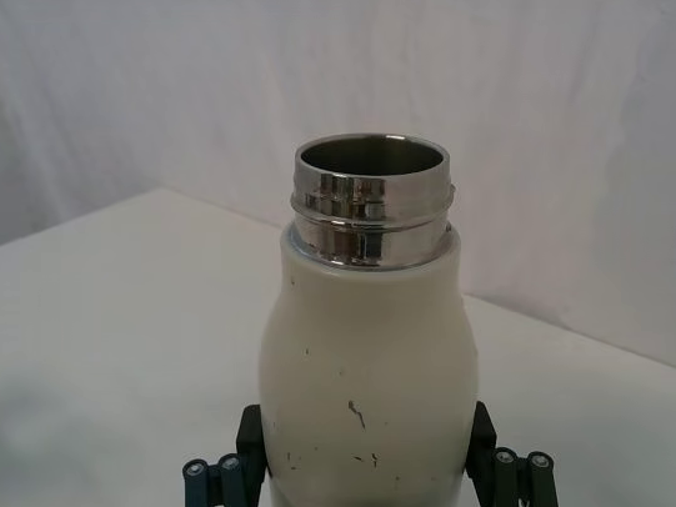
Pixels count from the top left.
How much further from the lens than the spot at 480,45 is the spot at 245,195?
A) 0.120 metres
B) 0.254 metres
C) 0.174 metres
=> B) 0.254 metres
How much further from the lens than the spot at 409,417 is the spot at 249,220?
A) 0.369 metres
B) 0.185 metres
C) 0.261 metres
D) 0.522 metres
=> D) 0.522 metres
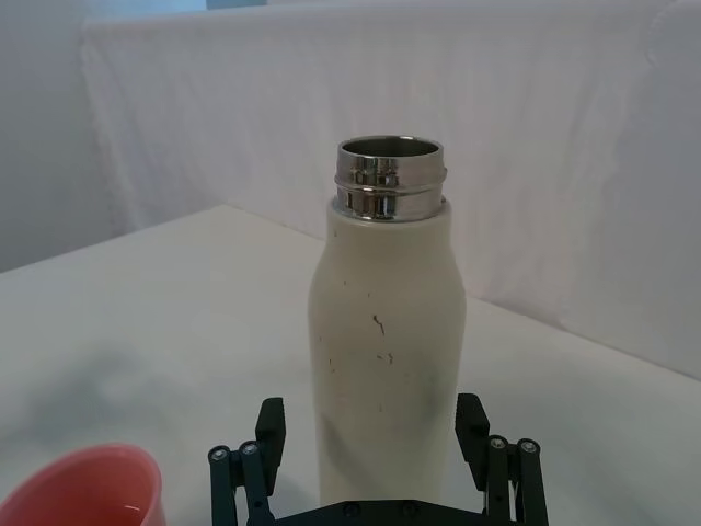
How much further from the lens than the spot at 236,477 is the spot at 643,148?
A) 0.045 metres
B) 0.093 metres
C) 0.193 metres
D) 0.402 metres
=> C) 0.193 metres
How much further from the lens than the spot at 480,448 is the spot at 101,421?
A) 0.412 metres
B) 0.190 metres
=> B) 0.190 metres
